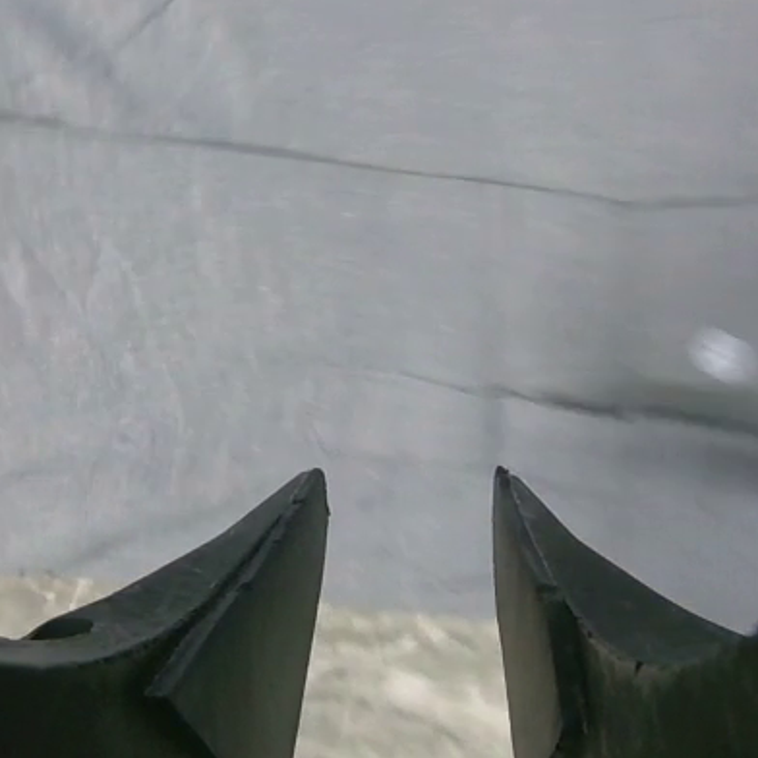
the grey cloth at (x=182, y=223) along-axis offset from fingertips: 0.113 m
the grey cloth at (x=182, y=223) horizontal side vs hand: Left
